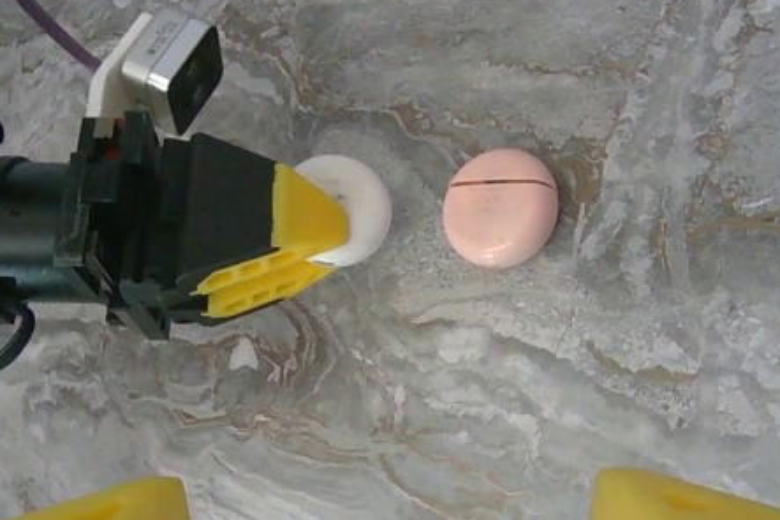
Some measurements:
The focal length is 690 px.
Which 3D move takes the pink case at pixel 500,203 to the white disc at pixel 361,207, stated as camera left/right, up/down and forward/back distances?
[A] 56 millimeters to the left, 1 millimeter down, 14 millimeters forward
[B] 56 millimeters to the right, 1 millimeter down, 14 millimeters forward
A
Is the measured width of the pink case at pixel 500,203 below 23 millimeters?
[A] Yes
[B] No
B
